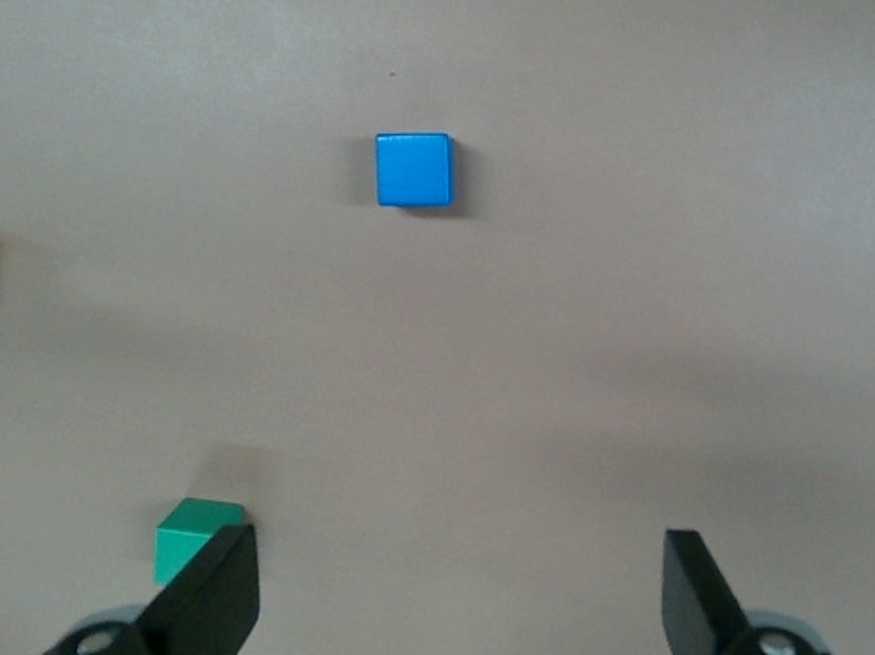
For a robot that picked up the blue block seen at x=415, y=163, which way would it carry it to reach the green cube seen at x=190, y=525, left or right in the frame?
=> left
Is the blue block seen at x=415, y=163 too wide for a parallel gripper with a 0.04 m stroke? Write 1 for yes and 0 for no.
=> 1
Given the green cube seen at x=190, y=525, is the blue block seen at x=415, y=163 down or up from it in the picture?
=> up
